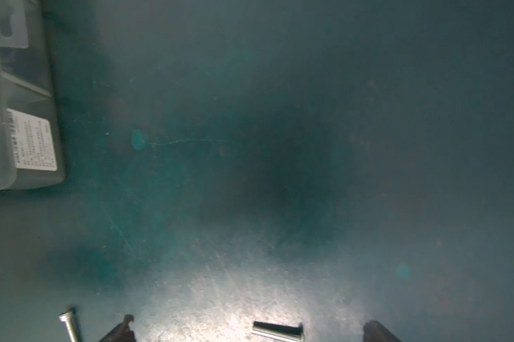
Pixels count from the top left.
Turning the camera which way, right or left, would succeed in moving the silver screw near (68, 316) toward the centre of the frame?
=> left
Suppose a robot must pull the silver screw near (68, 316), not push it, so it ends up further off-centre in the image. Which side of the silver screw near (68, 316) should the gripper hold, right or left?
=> left
